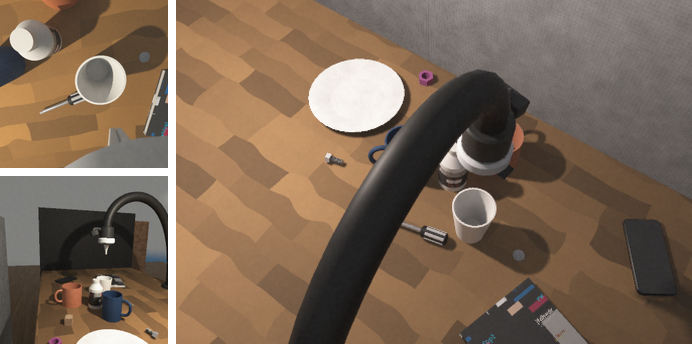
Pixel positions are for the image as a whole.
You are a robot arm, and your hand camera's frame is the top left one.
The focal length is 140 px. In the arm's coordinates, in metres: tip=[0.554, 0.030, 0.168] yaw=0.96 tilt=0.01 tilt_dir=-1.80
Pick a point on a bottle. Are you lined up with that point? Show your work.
Bottle: pixel (35, 40)
Going straight down, the gripper lands at: (97, 70)
Error right in the picture ≈ -0.087 m
Error up in the picture ≈ 0.066 m
Picture right, in the arm's axes = (cos(yaw), sin(yaw)) = (cos(0.96), sin(0.96)) = (0.574, 0.819)
Picture up, in the arm's axes = (-sin(yaw), cos(yaw)) = (-0.819, 0.574)
Move = error right × picture right + error up × picture up = -0.087 × (0.574, 0.819) + 0.066 × (-0.819, 0.574) = (-0.104, -0.033) m
Goal = tip + move = (0.554, 0.030) + (-0.104, -0.033) = (0.450, -0.003) m
Distance to move = √((-0.104)² + (-0.033)²) = 0.109 m
Lined up (within 0.02 m)? 0.109 ≥ 0.02, so no
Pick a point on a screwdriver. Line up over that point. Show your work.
Screwdriver: pixel (70, 100)
Going straight down, the gripper lands at: (97, 70)
Error right in the picture ≈ -0.058 m
Error up in the picture ≈ -0.062 m
Picture right, in the arm's axes = (cos(yaw), sin(yaw)) = (cos(0.96), sin(0.96)) = (0.574, 0.819)
Picture up, in the arm's axes = (-sin(yaw), cos(yaw)) = (-0.819, 0.574)
Move = error right × picture right + error up × picture up = -0.058 × (0.574, 0.819) + (-0.062) × (-0.819, 0.574) = (0.017, -0.083) m
Goal = tip + move = (0.554, 0.030) + (0.017, -0.083) = (0.571, -0.053) m
Distance to move = √(0.017² + (-0.083)²) = 0.085 m
Already lined up (within 0.02 m)? 0.085 ≥ 0.02, so no
